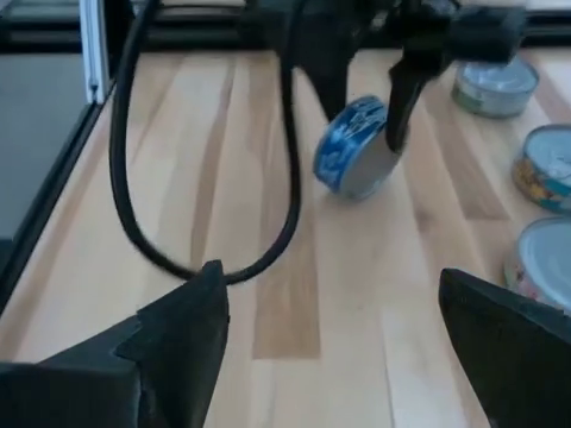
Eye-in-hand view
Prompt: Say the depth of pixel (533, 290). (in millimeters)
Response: 255

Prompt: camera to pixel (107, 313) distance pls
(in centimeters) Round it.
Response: 29

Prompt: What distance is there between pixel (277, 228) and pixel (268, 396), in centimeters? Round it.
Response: 13

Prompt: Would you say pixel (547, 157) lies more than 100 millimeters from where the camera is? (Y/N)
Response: Y

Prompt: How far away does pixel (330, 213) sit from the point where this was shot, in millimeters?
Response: 338

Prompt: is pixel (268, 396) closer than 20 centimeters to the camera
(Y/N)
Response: N

